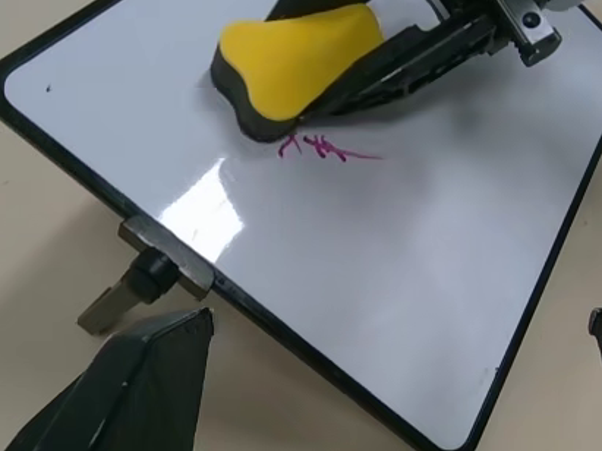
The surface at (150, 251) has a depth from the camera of 0.167 metres.
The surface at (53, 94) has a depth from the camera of 0.176 metres.
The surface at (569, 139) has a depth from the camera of 0.262 metres.
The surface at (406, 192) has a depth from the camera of 0.214 metres.
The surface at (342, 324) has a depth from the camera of 0.183 metres.
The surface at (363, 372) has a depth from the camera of 0.180 metres.
